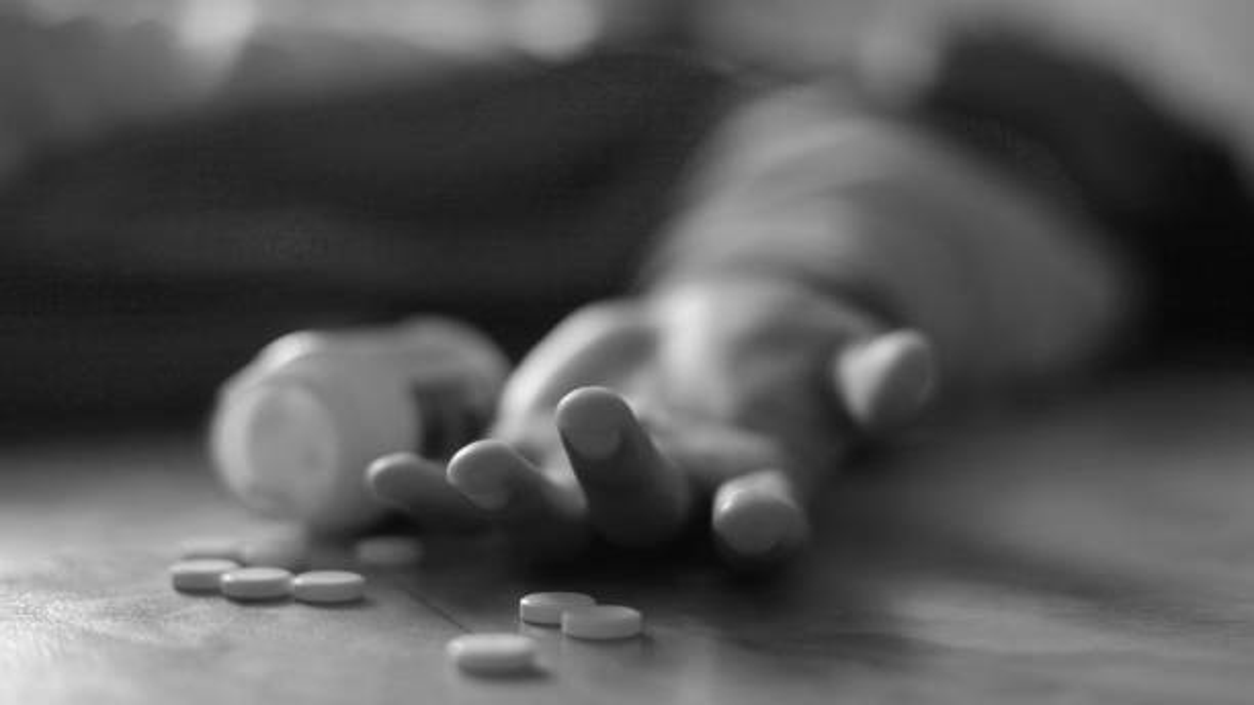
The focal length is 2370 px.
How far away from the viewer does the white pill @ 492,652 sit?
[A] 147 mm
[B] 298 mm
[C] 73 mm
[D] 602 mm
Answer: B
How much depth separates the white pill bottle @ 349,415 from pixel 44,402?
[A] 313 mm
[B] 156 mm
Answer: B
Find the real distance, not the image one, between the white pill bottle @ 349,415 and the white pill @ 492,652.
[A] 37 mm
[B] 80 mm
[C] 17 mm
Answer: B
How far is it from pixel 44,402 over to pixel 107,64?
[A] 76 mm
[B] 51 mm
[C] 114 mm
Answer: A
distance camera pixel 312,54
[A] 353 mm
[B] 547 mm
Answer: B
